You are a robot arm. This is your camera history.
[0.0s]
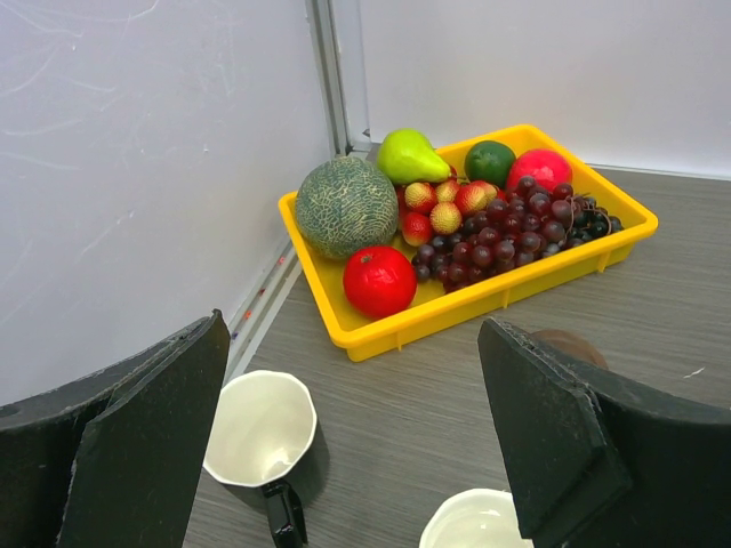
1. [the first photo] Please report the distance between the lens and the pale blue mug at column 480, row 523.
Approximately 0.264 meters.
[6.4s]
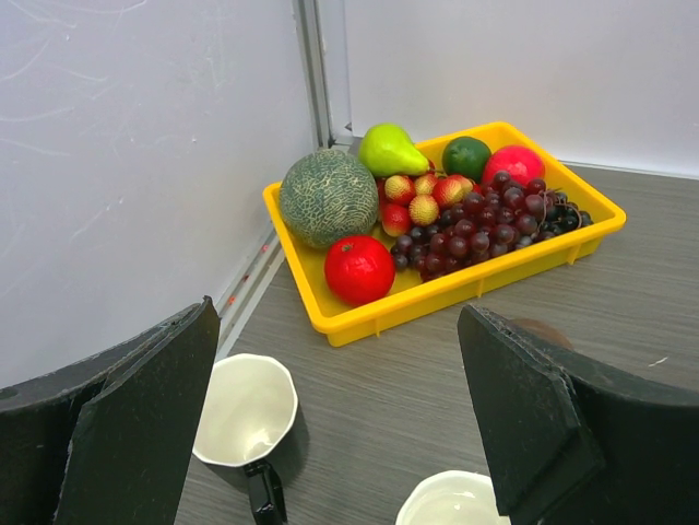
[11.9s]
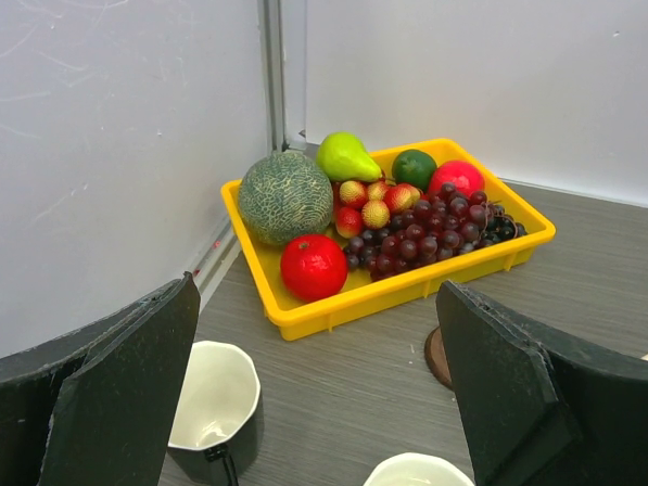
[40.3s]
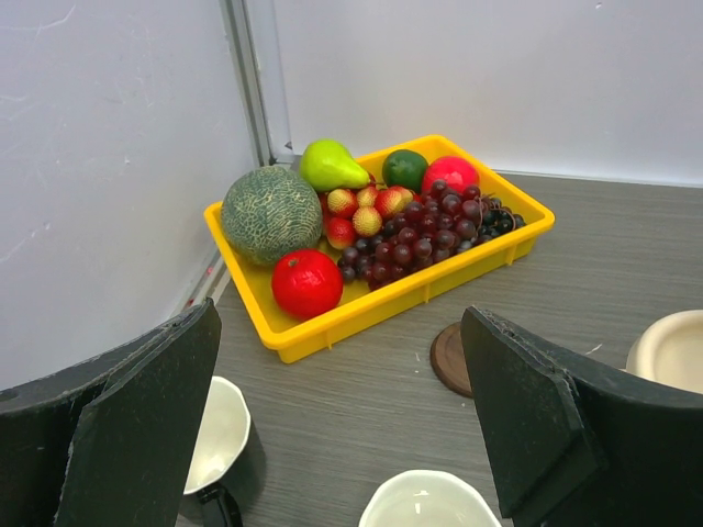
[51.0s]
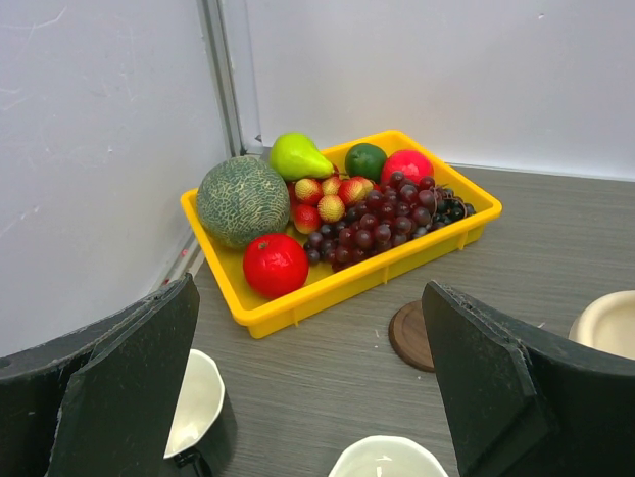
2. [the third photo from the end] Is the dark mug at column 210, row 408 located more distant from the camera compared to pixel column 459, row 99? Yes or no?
No.
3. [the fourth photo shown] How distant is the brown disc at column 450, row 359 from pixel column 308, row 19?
Approximately 0.513 meters.
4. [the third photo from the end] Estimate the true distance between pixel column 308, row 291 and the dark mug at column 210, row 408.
Approximately 0.153 meters.
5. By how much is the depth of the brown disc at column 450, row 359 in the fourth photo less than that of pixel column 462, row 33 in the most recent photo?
0.157 meters.
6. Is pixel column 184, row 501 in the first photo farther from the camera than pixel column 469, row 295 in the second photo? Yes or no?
No.
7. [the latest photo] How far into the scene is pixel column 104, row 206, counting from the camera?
Approximately 0.454 meters.
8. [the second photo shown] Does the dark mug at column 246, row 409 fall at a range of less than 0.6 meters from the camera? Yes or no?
Yes.
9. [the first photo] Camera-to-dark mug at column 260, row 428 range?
Approximately 0.367 meters.
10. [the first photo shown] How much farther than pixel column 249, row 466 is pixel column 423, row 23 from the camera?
Approximately 0.249 meters.
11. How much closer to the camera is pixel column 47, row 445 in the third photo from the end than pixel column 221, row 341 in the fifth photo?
0.384 meters.
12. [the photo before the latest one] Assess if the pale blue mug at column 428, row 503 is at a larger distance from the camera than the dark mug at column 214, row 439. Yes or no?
No.
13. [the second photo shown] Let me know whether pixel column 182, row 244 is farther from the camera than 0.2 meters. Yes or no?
Yes.
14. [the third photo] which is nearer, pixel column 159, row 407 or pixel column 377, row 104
Pixel column 159, row 407.
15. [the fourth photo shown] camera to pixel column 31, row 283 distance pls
Approximately 0.350 meters.
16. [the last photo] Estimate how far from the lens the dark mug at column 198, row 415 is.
Approximately 0.324 meters.
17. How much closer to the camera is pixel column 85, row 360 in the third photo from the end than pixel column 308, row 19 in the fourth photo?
0.538 meters.
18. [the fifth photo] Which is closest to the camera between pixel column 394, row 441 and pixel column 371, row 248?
Pixel column 394, row 441.
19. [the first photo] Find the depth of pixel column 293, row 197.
Approximately 0.554 meters.
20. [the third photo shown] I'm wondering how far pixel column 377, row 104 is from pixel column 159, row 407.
Approximately 0.675 meters.
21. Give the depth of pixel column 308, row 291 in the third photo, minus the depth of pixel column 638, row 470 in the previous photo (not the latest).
0.402 meters.
